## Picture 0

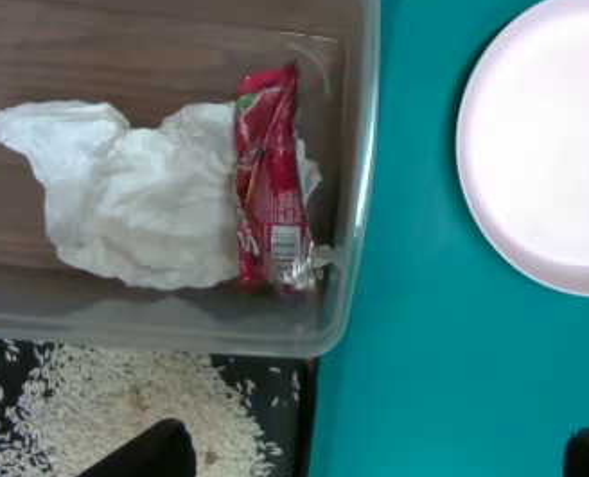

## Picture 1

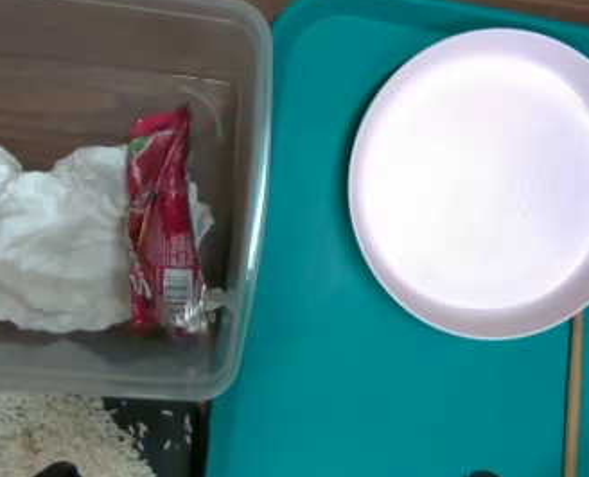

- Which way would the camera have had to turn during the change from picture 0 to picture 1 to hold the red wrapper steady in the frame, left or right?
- Left
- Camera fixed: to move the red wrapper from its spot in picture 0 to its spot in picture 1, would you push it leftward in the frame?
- Yes
